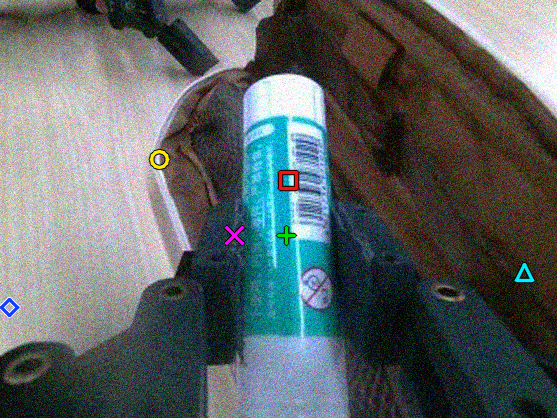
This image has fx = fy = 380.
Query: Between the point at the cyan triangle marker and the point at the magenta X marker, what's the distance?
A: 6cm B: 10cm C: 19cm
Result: B: 10cm
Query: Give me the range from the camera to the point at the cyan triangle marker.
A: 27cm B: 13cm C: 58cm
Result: B: 13cm
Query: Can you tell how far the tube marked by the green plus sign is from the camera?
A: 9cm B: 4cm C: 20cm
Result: A: 9cm
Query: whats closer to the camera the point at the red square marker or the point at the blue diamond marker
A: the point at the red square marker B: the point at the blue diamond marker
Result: A: the point at the red square marker
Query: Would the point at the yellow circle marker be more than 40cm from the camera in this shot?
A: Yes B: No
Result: B: No
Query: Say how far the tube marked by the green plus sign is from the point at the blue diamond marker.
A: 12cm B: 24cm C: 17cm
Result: C: 17cm
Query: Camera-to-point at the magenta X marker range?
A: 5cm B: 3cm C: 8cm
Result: C: 8cm
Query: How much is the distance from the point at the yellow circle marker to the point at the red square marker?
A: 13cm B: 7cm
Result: A: 13cm
